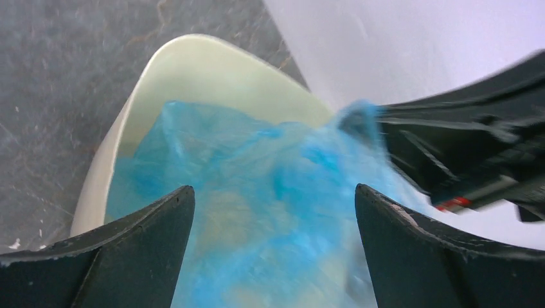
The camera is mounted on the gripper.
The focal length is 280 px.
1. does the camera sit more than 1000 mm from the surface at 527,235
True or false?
False
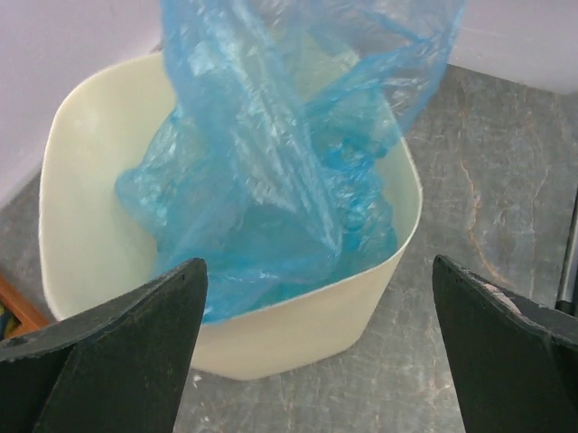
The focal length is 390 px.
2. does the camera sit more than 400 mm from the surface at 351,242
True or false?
False
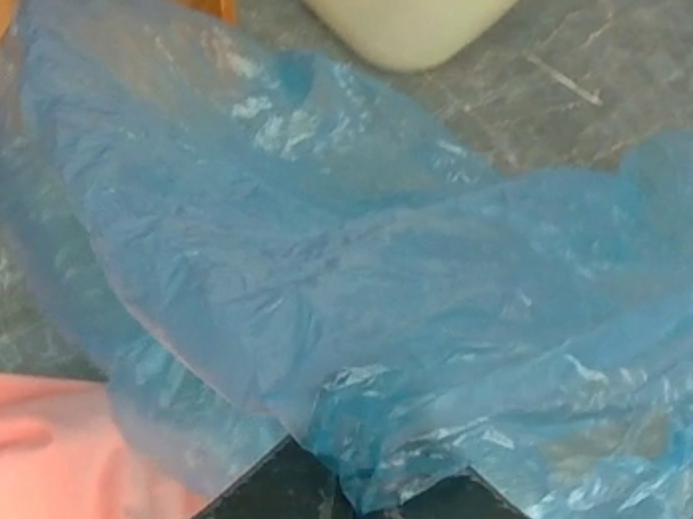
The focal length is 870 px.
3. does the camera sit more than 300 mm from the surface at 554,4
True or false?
True
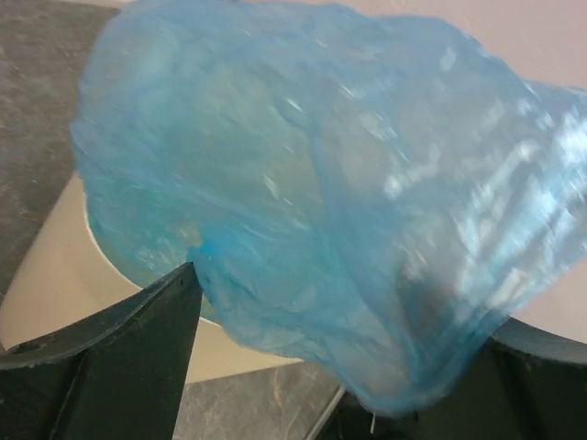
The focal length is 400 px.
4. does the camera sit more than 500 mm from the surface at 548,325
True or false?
True
